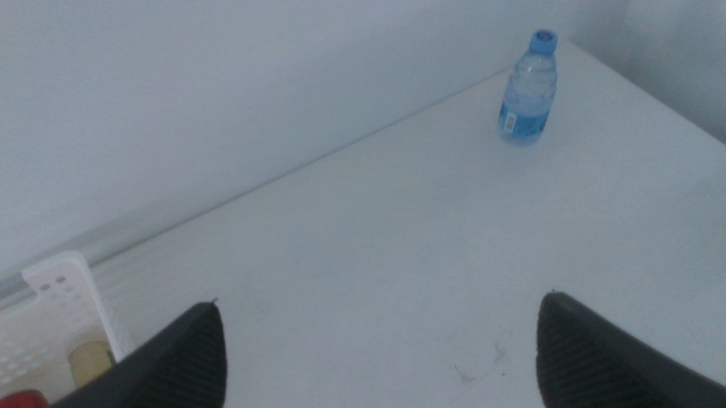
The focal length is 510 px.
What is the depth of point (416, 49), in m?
0.708
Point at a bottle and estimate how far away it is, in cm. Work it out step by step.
Pixel: (528, 87)
Edge pixels: (516, 138), (547, 30)
Apparent size = √((547 - 516)² + (138 - 30)²) = 112 px
Real size ≈ 15.4 cm
Depth = focal length × real size / apparent size = 510 × 15.4 / 112 = 70.1 cm
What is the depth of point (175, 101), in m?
0.560
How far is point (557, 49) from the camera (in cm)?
87.7
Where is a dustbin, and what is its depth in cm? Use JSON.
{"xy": [62, 312], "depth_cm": 52.8}
